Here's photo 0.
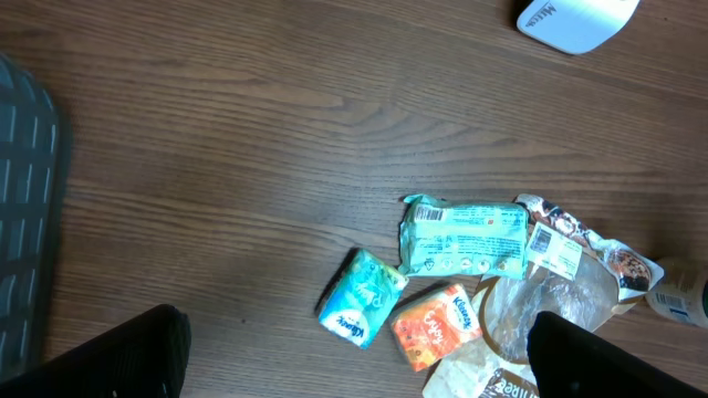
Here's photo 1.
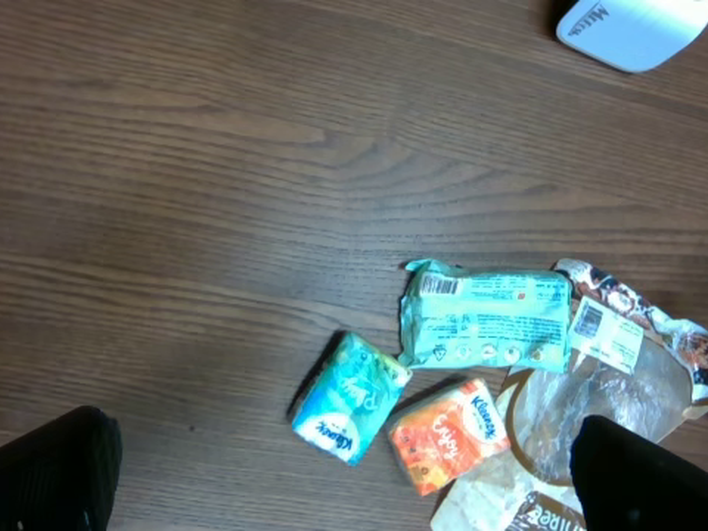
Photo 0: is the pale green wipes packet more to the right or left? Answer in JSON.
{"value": "right"}

